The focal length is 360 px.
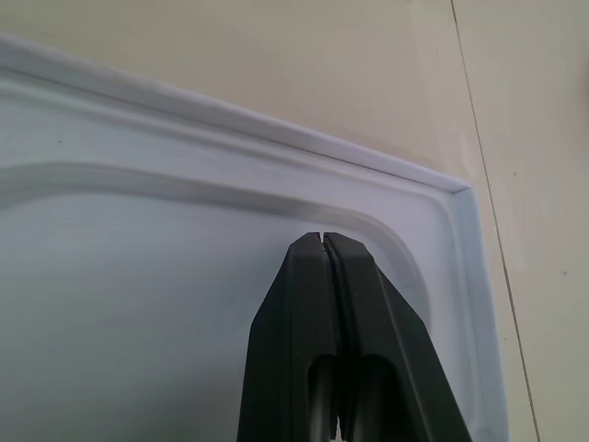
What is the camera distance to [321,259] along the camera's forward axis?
0.08m

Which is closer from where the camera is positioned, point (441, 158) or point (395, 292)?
point (395, 292)

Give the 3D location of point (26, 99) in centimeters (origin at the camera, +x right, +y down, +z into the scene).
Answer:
(-5.5, -2.5, 7.4)

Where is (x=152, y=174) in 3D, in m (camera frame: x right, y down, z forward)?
(-0.032, -0.011, 0.084)

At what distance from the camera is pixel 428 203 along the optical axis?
0.14m

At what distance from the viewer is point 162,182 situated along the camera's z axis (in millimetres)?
85

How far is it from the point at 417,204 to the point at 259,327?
0.306ft

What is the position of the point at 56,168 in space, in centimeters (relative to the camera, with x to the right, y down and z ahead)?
(-4.8, -1.1, 7.4)

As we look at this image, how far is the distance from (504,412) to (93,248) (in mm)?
159

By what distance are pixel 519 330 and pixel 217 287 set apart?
159 millimetres

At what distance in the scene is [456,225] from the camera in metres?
0.15

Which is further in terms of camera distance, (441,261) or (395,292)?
(441,261)

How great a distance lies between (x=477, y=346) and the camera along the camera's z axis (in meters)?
0.15

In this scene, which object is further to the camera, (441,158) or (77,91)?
(441,158)

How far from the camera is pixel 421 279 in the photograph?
0.13 meters

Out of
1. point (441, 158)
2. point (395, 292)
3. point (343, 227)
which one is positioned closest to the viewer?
point (395, 292)

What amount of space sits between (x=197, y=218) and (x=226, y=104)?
1.22 inches

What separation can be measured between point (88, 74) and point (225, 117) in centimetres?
3.2

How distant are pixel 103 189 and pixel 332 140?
0.07 meters

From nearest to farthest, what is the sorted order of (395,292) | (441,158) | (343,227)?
(395,292) < (343,227) < (441,158)

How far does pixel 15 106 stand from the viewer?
2.89 inches

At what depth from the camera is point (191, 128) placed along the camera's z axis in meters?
0.09

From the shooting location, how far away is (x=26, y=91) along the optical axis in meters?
0.07
